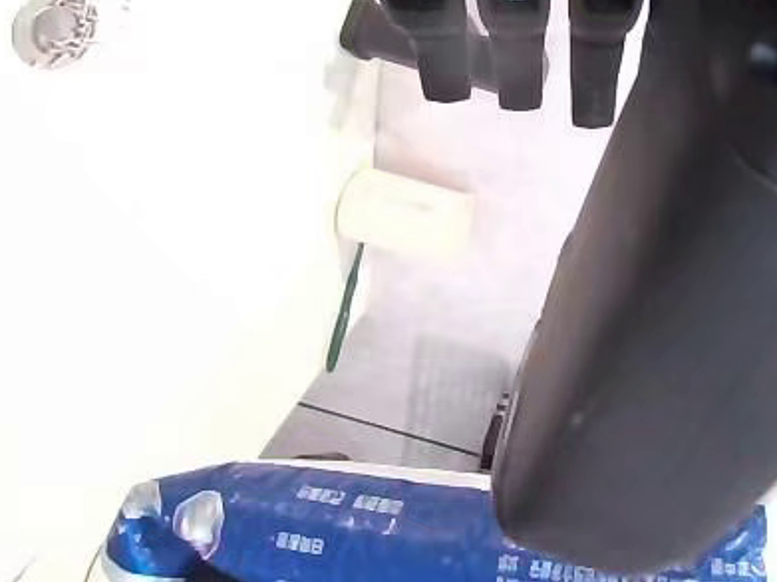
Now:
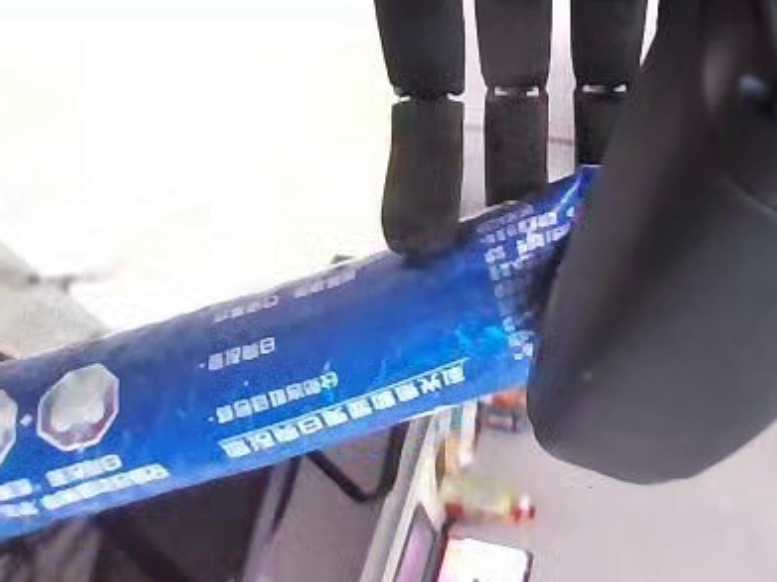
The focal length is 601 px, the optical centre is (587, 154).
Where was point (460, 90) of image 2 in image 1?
moved
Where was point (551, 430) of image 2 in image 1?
on the gripper
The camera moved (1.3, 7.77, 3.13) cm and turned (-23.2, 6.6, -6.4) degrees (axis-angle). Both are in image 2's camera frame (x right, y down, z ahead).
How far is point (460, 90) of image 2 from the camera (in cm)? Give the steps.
In image 1: it moved, so can't triangulate
Depth: about 4.6 cm
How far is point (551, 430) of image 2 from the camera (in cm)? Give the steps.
In image 1: it moves with the camera, so can't triangulate
Depth: about 7.2 cm
